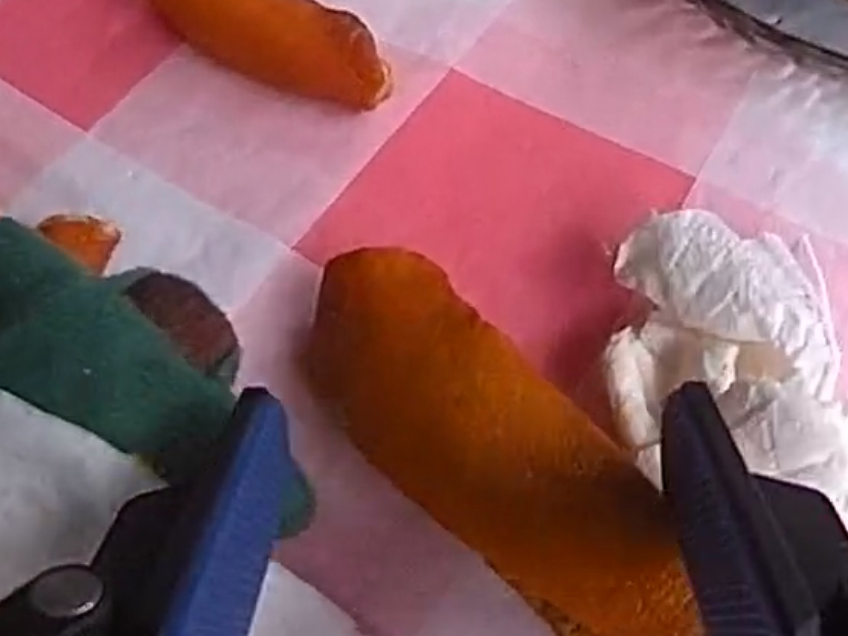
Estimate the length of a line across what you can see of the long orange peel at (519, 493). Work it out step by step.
Actual size ≈ 2.5 cm
Endpoints: (466, 547), (593, 419)
Size in the image = sqrt((593 - 466)^2 + (547 - 419)^2) = 180 px
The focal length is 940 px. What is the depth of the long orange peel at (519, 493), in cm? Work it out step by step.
Depth = focal length * actual size / size in the image = 940 * 2.5 / 180 = 13.1 cm
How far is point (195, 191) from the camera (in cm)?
17.5
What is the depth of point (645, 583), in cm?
11.1
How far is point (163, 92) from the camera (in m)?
0.19
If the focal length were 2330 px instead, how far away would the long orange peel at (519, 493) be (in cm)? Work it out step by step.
Depth = focal length * actual size / size in the image = 2330 * 2.5 / 180 = 32.4 cm
